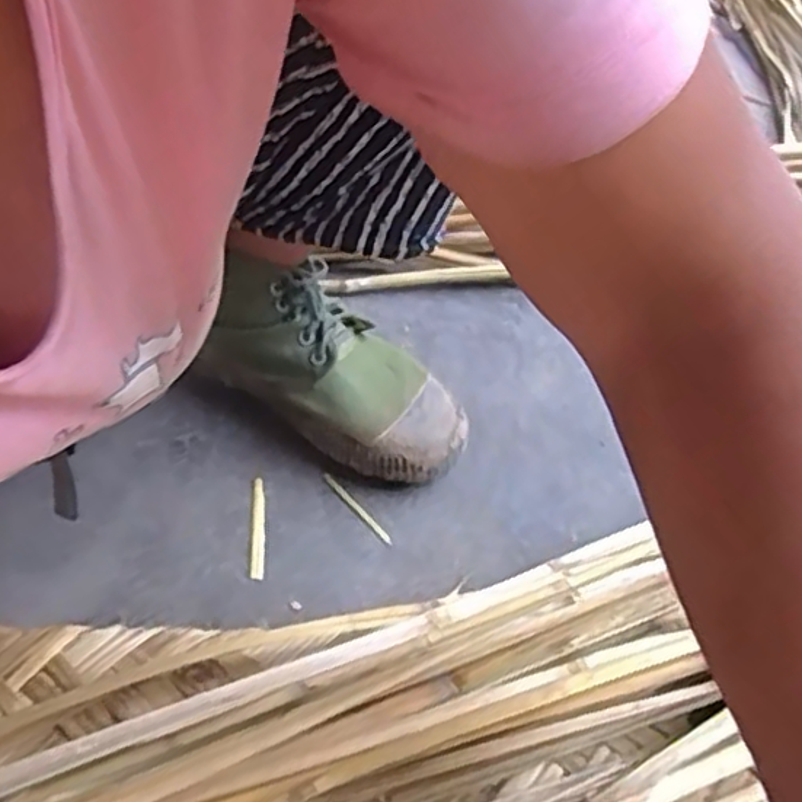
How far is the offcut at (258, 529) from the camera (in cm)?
52.2
